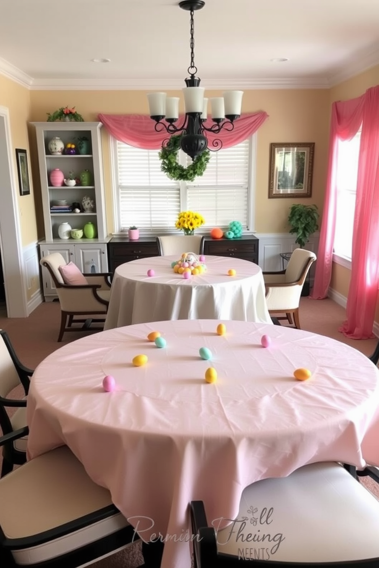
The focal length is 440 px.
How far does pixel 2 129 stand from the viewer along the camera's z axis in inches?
181

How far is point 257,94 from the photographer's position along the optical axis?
5625 mm

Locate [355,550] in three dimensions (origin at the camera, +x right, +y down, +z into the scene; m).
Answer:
(0.47, 0.76, 1.24)

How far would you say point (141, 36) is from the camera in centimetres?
362

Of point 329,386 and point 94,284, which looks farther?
point 94,284

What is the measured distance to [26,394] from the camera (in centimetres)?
226

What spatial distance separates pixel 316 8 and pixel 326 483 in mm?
3056

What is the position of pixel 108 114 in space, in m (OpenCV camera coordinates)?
(-1.03, -2.15, 5.57)

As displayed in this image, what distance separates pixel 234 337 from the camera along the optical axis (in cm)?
227

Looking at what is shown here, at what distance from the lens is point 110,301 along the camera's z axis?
375 cm

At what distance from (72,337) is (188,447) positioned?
11.2 ft

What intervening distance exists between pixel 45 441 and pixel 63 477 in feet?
0.52

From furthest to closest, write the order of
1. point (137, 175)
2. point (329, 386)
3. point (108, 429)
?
point (137, 175)
point (329, 386)
point (108, 429)

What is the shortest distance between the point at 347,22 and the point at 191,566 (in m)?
3.70

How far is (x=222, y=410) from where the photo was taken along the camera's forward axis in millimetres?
1514

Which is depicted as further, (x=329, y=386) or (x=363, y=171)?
(x=363, y=171)

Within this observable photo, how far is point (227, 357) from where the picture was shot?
2.00 metres

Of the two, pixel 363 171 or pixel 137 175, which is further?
pixel 137 175

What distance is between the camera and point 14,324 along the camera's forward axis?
4.88 meters

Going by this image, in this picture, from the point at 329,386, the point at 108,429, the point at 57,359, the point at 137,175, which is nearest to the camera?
the point at 108,429

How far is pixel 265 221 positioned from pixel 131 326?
13.0 ft

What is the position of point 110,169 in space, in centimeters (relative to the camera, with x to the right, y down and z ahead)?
(-104, -151, 579)

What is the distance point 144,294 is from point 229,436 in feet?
7.10
